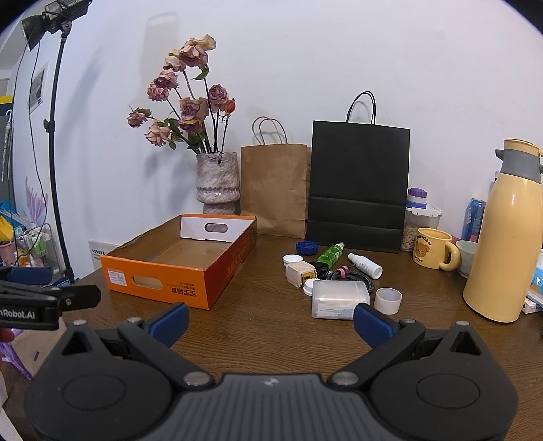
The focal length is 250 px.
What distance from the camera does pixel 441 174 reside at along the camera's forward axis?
611 millimetres

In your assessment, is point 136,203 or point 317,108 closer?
point 317,108

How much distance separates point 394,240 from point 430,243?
0.110 meters

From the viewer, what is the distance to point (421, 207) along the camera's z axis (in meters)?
0.568

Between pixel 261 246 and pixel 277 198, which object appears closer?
pixel 261 246

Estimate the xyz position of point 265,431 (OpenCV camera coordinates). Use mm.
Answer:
(-1, 36, 39)

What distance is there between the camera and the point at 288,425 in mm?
41

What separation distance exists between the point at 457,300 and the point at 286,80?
733mm

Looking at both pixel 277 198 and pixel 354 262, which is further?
pixel 277 198

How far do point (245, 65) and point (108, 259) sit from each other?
2.286 ft

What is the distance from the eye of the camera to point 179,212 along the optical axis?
0.905 meters

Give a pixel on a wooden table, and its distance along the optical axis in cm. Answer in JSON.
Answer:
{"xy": [272, 326], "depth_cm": 34.2}

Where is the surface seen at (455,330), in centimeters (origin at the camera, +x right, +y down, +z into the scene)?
(6.7, 3.1, 7.1)

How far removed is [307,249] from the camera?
0.580 metres

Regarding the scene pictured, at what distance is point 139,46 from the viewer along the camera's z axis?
71.5 centimetres

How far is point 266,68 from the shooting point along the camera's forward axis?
0.649 meters

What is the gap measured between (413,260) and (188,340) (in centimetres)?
53.7

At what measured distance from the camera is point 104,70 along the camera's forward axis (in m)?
0.789

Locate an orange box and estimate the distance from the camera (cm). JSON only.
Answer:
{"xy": [176, 268], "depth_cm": 35.2}
